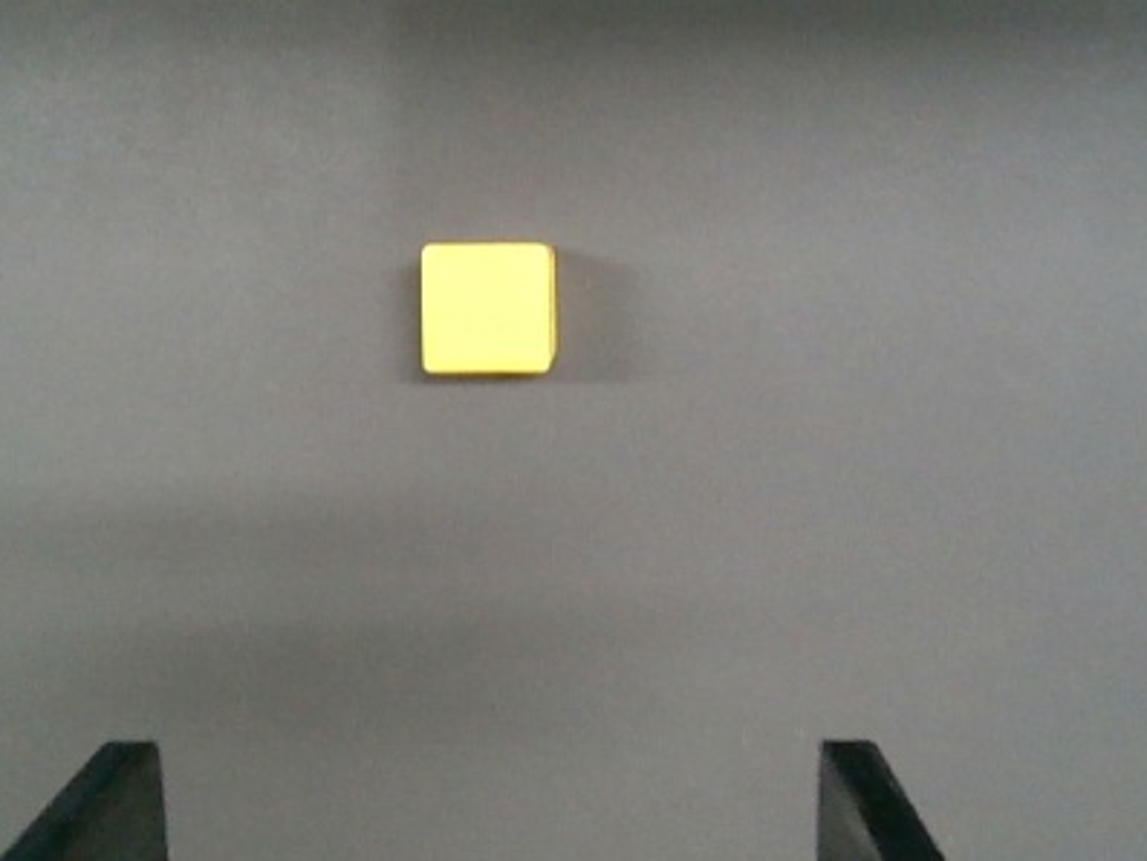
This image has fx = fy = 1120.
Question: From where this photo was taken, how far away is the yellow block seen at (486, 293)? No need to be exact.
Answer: 44 centimetres

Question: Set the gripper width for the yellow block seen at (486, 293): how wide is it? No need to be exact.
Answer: 5 centimetres

